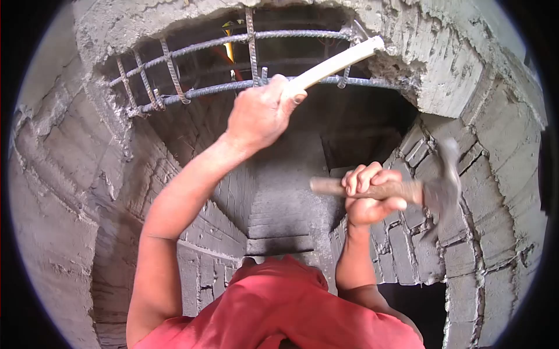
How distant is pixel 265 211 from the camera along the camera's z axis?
95.44 inches

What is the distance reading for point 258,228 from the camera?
1.98 meters

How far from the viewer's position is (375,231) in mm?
1143

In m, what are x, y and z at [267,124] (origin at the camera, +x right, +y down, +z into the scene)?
(-0.018, -0.066, 0.243)

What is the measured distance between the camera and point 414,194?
17.8 cm

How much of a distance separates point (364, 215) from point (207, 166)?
25.2 centimetres

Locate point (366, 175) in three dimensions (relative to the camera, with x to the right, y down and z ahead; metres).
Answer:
(0.130, 0.007, 0.251)

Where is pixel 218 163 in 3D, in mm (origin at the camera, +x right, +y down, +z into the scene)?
(-95, -11, 257)

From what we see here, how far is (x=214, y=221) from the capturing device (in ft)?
3.13

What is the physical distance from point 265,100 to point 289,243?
5.479 ft

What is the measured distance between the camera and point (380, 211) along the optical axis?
0.22m

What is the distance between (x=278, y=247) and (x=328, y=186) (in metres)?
1.50

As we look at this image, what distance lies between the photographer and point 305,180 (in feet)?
9.94

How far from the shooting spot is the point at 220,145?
263 millimetres

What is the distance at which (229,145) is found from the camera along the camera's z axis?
25.8cm
